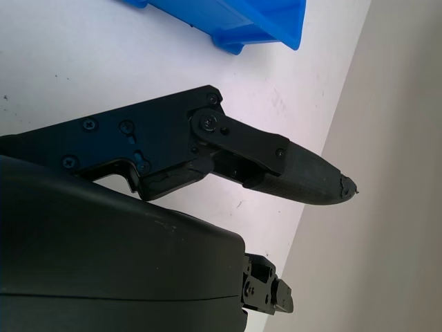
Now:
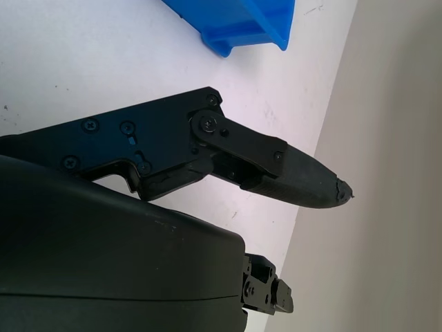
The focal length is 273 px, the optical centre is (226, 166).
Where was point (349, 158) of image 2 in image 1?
[360, 149]
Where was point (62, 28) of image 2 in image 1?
[61, 16]
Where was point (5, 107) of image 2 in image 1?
[5, 97]
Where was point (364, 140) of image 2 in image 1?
[377, 130]
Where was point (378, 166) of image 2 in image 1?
[390, 158]
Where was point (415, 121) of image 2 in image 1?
[432, 111]
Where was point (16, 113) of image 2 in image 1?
[16, 104]
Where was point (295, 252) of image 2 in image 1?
[301, 243]
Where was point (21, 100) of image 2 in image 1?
[21, 91]
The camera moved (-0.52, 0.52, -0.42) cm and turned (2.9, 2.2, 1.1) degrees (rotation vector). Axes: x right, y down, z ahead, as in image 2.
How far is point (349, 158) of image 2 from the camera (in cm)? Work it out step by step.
Same point in image 1: (360, 149)
Lens distortion: small
With the camera's turn undone = (360, 149) rotated by (-2.9, -2.2, -1.1) degrees = (347, 161)
Disparity in y = 161 - 158 = 3 px, too small to triangulate
Depth by eye ≈ 53.8 cm
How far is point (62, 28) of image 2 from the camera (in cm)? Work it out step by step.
Same point in image 1: (61, 16)
Lens distortion: small
With the camera's turn undone = (61, 16) rotated by (-2.9, -2.2, -1.1) degrees = (48, 33)
Disparity in x = 48 - 62 = -14 px
Pixels from centre = 48 - 226 = -178 px
Depth = (focal length × move right - pixels from centre × move ahead) / disparity = (273 × (-0.52) - (-178) × (-0.42)) / (-14) = (-141.96 - 74.76) / (-14) = -216.72 / (-14) = 15.5 cm
